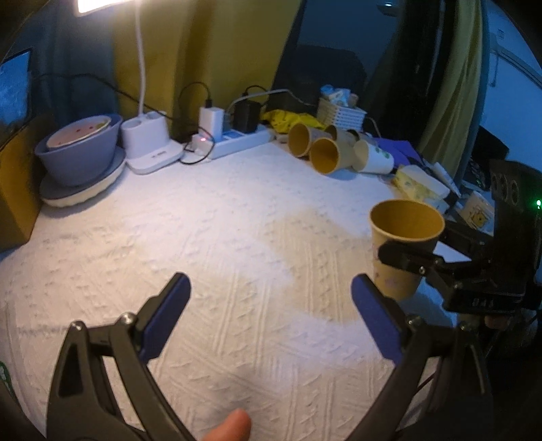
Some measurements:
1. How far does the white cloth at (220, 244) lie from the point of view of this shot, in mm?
221mm
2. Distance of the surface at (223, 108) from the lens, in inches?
15in
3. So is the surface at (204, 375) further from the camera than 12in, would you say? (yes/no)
no
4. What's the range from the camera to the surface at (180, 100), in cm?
32cm
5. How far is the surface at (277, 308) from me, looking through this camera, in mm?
179mm
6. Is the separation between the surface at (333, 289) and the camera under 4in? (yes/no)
no
